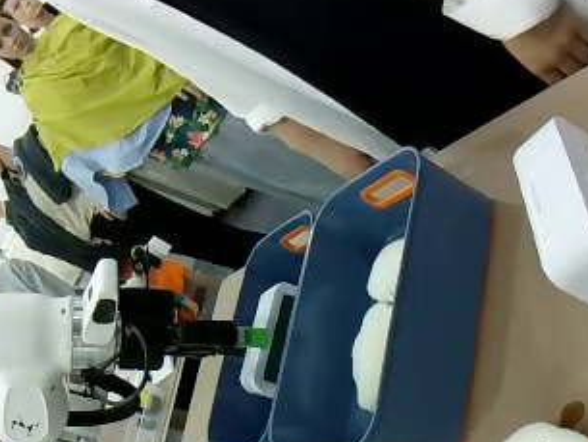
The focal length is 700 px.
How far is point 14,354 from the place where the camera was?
0.646 meters

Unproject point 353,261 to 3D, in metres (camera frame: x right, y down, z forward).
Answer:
(0.066, 0.044, 0.773)

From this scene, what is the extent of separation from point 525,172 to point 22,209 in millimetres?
2808

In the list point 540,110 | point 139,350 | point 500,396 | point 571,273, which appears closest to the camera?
point 571,273

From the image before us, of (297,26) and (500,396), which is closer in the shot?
(500,396)

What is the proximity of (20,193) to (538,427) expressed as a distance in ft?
9.384

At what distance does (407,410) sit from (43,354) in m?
0.367

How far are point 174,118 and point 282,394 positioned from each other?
5.567 feet

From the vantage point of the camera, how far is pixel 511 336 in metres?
0.550

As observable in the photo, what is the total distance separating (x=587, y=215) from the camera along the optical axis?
0.422 metres

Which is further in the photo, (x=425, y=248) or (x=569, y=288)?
(x=425, y=248)

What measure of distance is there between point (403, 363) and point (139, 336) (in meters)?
0.319

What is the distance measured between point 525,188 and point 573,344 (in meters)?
0.121

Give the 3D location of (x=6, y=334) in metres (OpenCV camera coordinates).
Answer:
(-0.287, 0.106, 0.649)

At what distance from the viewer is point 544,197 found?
468 mm

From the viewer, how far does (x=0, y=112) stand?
525.4 centimetres

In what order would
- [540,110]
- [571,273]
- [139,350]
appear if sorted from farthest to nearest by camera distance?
[139,350] > [540,110] > [571,273]

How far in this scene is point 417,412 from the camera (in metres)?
0.529

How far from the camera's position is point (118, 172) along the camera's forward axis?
2.314 meters

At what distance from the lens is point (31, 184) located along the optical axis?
2.905 meters

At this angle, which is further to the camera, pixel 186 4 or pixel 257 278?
pixel 257 278

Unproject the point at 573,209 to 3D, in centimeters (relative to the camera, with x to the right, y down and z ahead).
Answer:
(18.3, -1.1, 43.5)

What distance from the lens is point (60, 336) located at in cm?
67.2
